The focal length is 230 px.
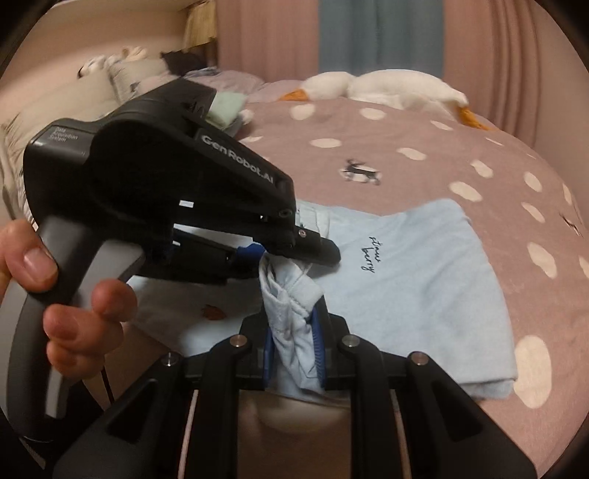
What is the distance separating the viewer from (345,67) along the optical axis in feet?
3.285

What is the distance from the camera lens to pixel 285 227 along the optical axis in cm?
11.7

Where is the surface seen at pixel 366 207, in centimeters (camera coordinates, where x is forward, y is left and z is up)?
(23.9, -7.9, 3.7)

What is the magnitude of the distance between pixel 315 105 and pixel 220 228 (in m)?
0.553

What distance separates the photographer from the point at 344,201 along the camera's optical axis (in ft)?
0.823

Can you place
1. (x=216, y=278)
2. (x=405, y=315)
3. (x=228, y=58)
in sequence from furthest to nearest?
(x=228, y=58) > (x=216, y=278) > (x=405, y=315)

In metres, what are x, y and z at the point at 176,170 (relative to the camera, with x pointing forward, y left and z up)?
(0.075, 0.046, 0.027)

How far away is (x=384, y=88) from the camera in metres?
0.580

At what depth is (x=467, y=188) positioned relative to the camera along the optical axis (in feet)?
0.905

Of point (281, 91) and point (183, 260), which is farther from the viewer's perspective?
point (281, 91)

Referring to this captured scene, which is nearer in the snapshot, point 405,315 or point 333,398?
point 333,398

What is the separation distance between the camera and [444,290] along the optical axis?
4.89 inches

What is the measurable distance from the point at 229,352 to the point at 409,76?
0.824 metres

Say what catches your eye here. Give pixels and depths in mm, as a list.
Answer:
- pale-blue pants (405, 280): 137 mm
- bed (423, 163): 351 mm

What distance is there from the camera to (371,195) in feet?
0.862

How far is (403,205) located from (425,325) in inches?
6.59

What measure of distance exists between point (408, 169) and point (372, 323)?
0.301 meters

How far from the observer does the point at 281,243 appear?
122 millimetres
